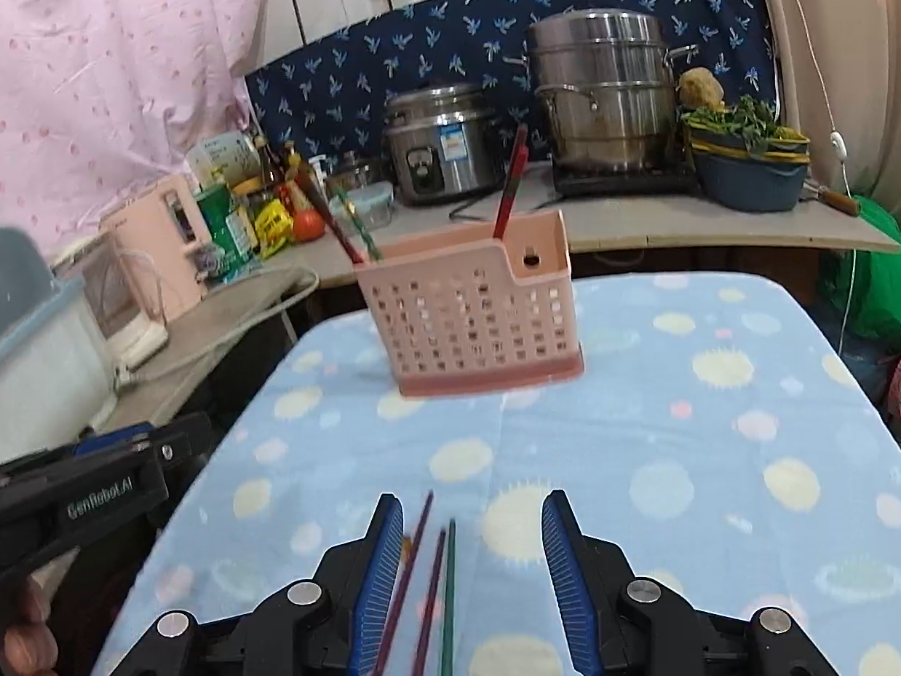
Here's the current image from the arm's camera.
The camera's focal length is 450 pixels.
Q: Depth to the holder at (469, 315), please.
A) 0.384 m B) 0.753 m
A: A
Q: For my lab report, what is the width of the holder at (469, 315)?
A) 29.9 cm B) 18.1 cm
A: B
